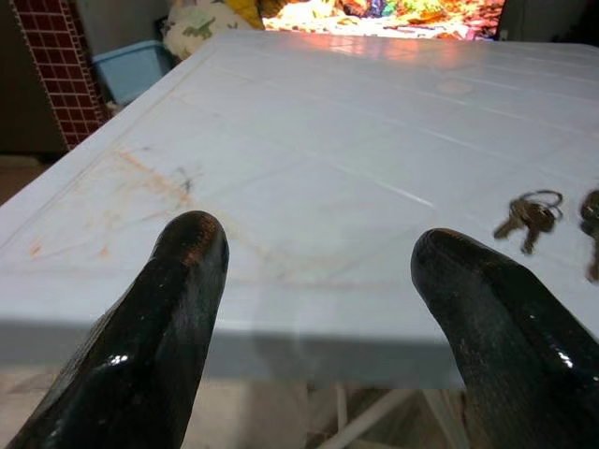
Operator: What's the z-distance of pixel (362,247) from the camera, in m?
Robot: 0.235
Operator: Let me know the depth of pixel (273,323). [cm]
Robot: 19.0
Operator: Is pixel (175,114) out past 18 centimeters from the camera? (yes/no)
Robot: Yes
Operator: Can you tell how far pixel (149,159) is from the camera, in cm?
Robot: 32.1
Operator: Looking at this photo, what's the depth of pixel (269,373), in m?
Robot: 0.194
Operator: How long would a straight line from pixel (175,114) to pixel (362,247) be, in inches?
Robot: 10.8
